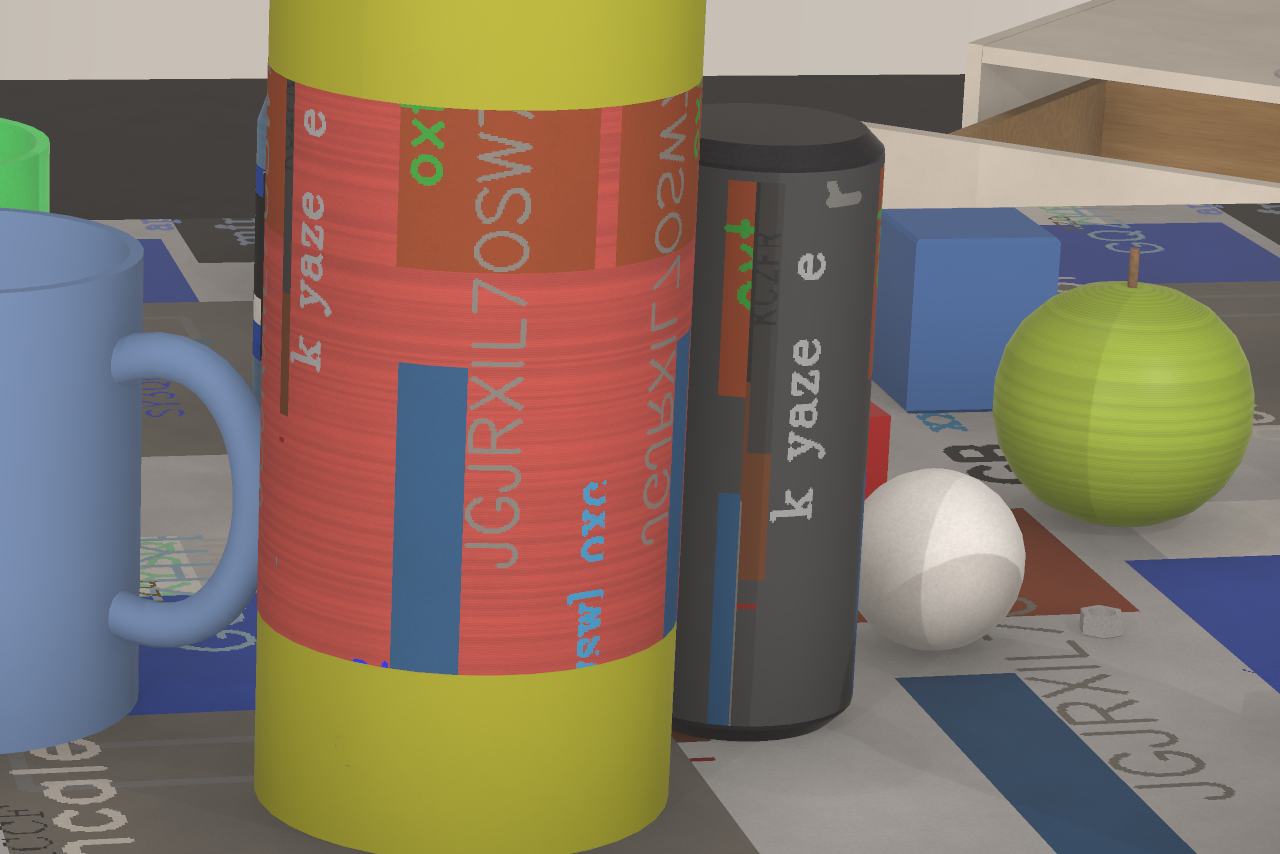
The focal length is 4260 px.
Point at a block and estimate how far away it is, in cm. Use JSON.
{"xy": [955, 301], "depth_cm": 119.9}
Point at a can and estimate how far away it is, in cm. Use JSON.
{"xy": [776, 420], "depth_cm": 91.4}
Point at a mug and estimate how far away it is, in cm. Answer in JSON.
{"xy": [94, 479], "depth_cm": 90.8}
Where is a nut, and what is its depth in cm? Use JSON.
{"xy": [1101, 622], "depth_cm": 101.7}
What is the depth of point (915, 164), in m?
1.94
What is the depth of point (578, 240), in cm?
83.1
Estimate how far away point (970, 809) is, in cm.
90.3
